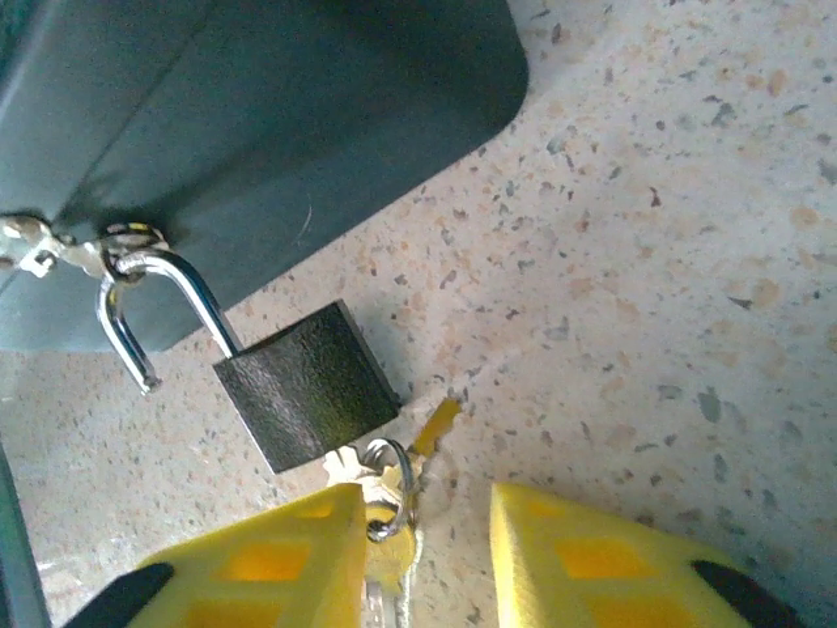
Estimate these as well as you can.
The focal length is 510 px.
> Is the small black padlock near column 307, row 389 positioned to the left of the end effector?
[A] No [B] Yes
B
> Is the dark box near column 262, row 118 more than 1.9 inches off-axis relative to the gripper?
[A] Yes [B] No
A
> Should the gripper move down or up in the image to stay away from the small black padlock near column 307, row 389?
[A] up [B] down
B
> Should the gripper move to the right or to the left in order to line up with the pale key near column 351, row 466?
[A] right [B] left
B
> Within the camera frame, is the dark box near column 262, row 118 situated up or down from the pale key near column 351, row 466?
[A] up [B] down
A
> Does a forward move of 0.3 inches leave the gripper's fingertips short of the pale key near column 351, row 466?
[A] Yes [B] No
A
